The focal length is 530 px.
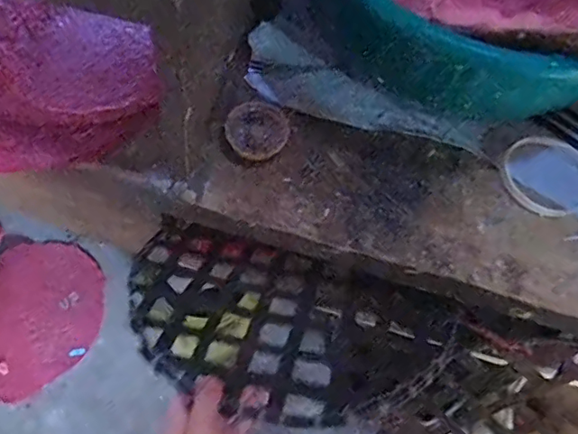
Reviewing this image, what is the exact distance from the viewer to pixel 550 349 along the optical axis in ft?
1.868

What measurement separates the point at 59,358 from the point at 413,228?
932 millimetres

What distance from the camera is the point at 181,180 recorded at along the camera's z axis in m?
0.522

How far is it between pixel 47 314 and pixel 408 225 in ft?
3.178

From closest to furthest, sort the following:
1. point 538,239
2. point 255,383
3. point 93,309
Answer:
point 255,383 → point 538,239 → point 93,309

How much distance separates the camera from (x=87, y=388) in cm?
112.5

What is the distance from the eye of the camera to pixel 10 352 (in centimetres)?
113.9

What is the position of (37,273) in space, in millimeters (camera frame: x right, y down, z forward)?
(-606, 137, 1223)

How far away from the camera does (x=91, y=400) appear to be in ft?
3.663

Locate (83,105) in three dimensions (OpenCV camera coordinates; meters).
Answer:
(-0.210, -0.114, 0.526)

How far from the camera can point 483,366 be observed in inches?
24.31

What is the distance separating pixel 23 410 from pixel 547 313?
1.039 meters

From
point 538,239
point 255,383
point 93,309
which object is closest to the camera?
point 255,383

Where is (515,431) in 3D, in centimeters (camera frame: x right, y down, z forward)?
(25.9, 24.8, 64.4)

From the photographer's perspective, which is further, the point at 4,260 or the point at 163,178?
the point at 4,260

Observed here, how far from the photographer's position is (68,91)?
525mm

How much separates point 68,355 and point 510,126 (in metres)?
1.002

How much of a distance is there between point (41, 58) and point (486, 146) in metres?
0.472

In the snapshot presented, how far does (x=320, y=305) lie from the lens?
0.590m

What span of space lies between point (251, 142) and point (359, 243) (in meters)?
0.147

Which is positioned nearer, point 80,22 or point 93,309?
point 80,22

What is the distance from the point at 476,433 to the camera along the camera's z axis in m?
0.667
